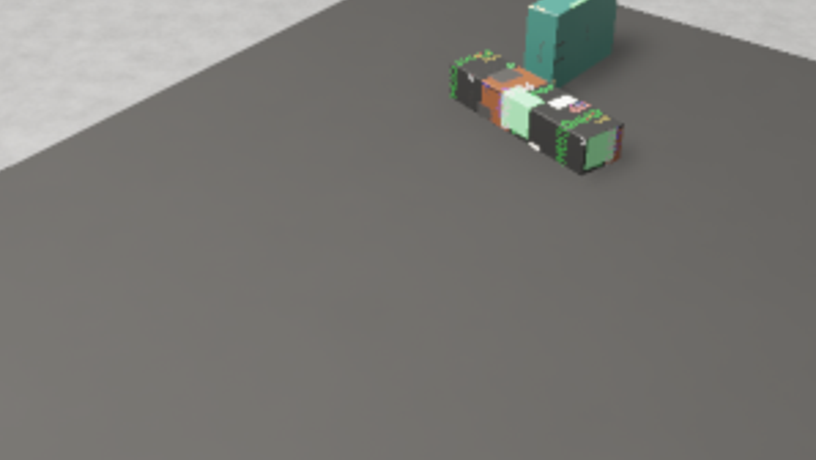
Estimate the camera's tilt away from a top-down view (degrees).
55

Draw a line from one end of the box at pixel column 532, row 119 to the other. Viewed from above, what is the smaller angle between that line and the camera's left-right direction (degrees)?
52

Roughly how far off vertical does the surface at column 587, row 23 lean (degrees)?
0

